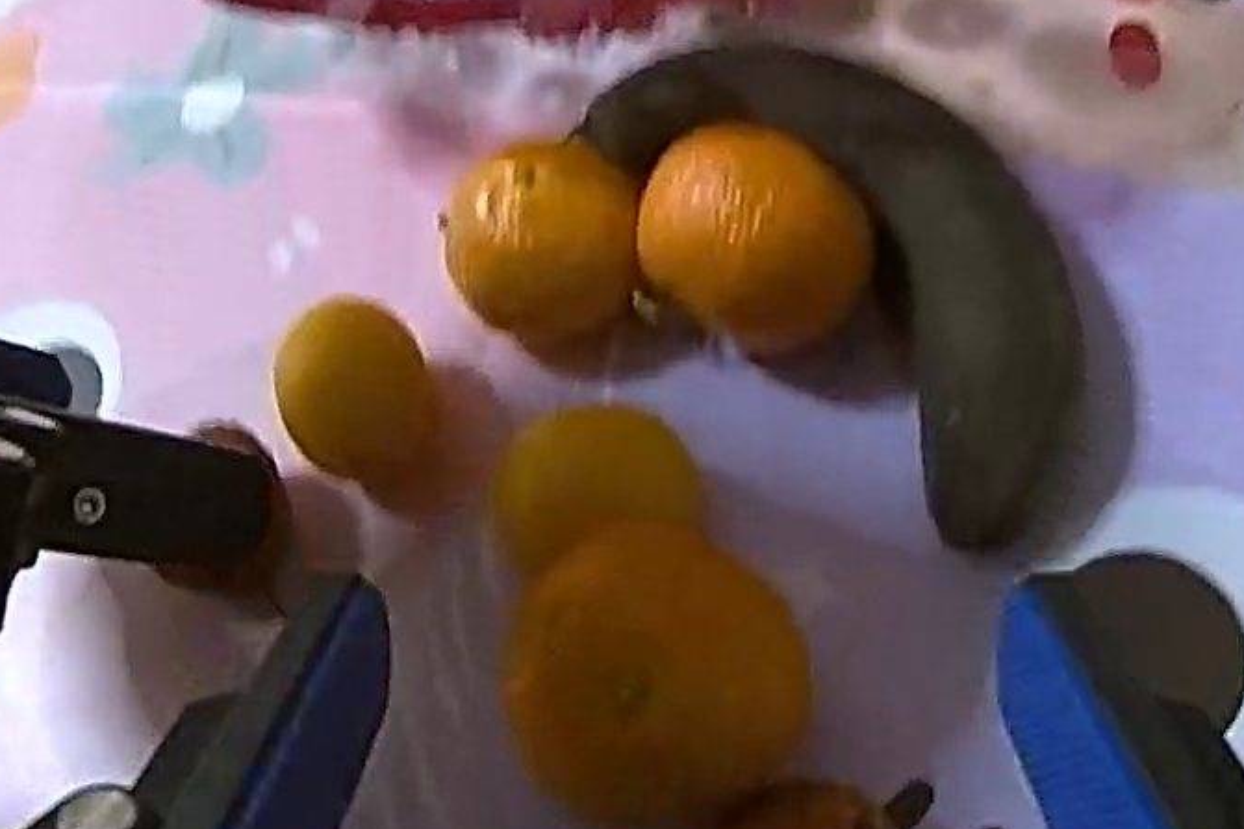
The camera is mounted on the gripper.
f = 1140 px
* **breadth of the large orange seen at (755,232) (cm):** 4
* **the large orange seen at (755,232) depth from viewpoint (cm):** 20
